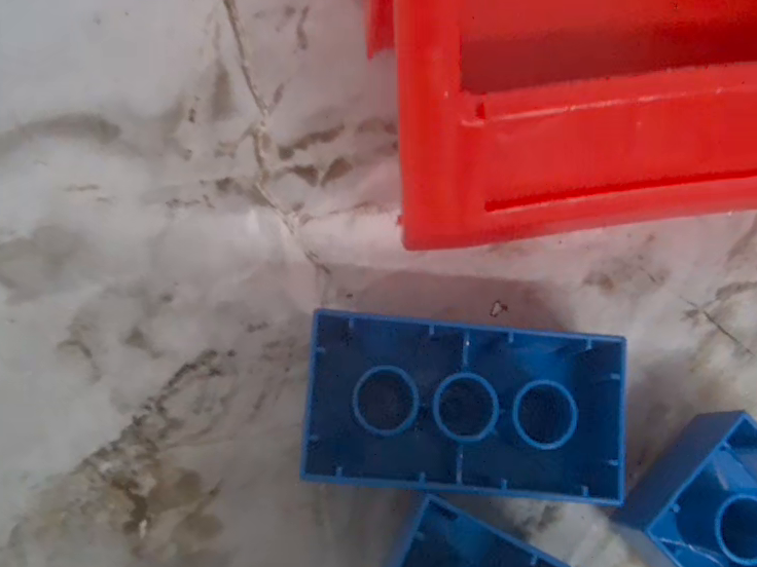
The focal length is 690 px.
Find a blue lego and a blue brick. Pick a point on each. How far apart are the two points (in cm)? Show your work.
Blue lego: pixel (737, 530), depth: about 14.4 cm
Blue brick: pixel (442, 406), depth: about 14.3 cm
Offset in the image plane: about 6.6 cm
Depth offset = 14.4 - 14.3 = 0.1 cm
Straight-line distance = sqrt(offset in the image plane^2 + depth offset^2) = sqrt(6.6^2 + 0.1^2) = 6.6 cm
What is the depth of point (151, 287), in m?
0.159
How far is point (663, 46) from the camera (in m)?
0.173
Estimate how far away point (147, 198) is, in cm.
16.2
